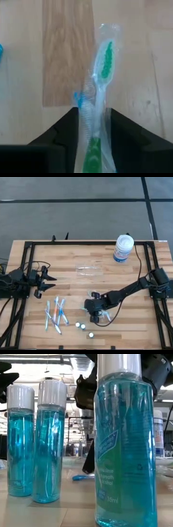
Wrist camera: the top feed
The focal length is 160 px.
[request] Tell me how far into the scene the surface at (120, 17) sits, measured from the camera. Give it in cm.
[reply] 13.4 centimetres.
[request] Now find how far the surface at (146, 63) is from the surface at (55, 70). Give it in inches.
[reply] 2.9 inches.
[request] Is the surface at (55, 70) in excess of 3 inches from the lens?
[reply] Yep.
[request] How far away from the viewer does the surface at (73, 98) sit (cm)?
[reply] 12.2 centimetres.
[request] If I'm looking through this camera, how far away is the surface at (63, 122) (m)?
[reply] 0.078 metres.
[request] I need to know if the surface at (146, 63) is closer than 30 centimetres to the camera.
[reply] Yep.
